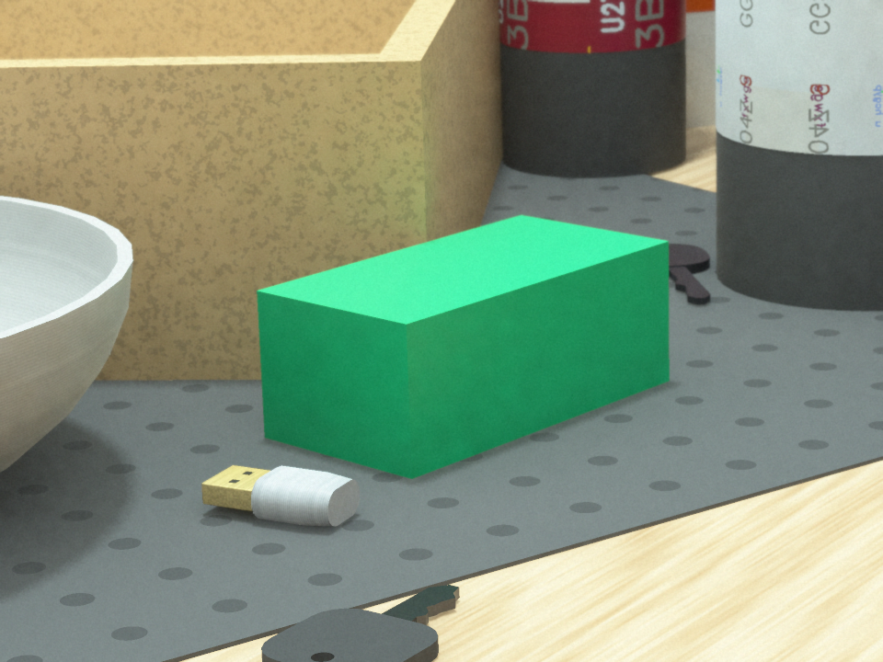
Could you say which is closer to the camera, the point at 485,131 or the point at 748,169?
the point at 748,169

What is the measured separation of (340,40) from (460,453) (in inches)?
17.97

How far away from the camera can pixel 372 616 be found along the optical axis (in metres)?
0.435

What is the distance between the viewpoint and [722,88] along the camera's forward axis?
638 millimetres

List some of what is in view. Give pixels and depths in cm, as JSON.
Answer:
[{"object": "block", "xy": [463, 342], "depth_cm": 51.6}]

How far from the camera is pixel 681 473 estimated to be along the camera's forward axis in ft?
1.670

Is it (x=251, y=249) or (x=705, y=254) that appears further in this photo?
(x=705, y=254)

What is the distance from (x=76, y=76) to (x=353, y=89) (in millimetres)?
64

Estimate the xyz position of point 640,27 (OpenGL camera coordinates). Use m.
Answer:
(0.062, 0.095, -0.773)

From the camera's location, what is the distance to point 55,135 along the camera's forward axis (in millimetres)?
571

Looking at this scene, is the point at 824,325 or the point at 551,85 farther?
the point at 551,85

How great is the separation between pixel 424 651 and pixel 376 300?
0.386 feet

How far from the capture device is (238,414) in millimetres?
558

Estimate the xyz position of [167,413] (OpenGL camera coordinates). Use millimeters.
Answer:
(-62, -19, -560)

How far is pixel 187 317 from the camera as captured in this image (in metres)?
0.580

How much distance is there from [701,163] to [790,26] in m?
0.194

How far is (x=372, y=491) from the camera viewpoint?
0.505 metres

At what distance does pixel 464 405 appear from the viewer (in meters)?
0.520
